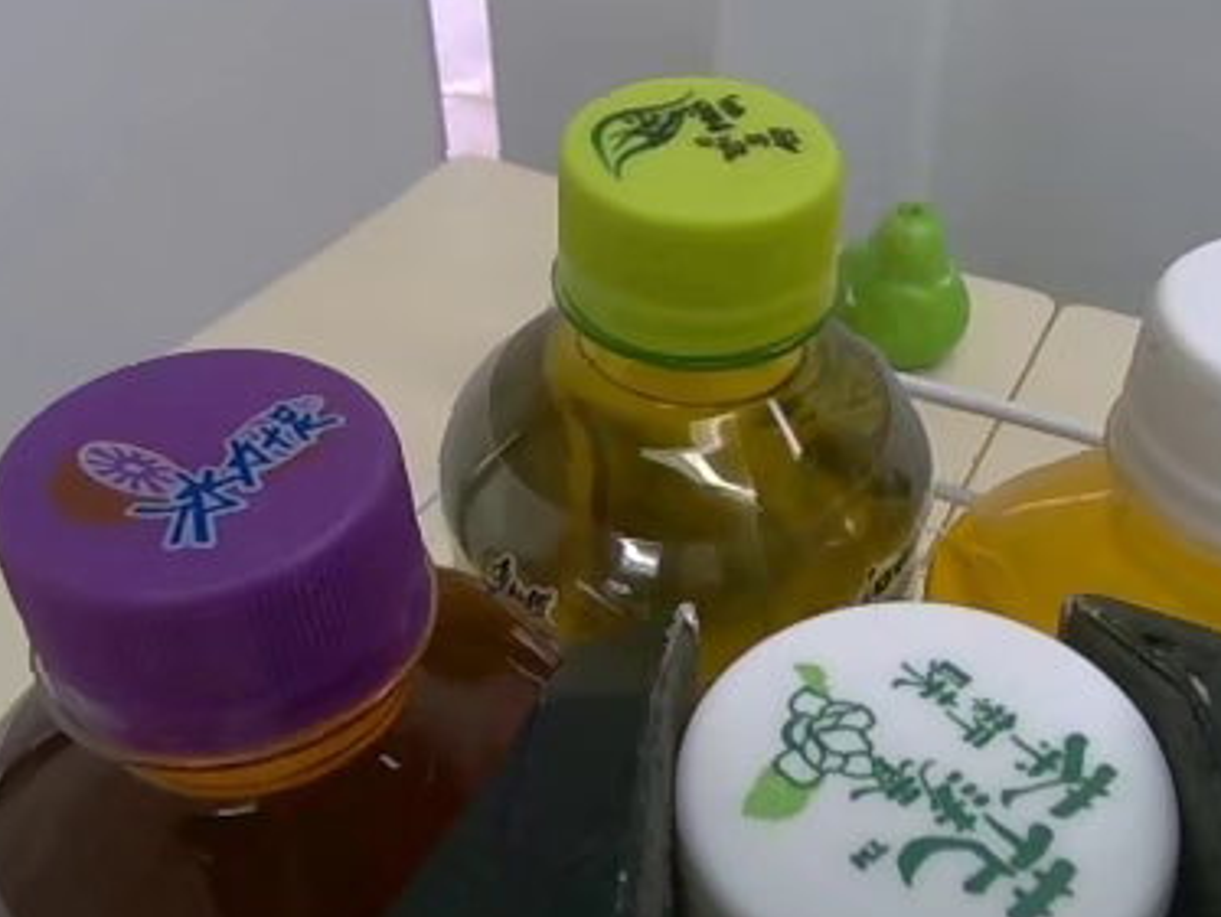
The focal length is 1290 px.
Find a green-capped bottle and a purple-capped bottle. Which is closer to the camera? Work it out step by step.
Green-capped bottle: at (693, 223), depth ≈ 12.7 cm
Purple-capped bottle: at (213, 517), depth ≈ 9.4 cm
Depths: 9.4 < 12.7
Closer to the camera: purple-capped bottle
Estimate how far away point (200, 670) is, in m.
0.092
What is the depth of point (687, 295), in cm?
13.3
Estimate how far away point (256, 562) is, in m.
0.092
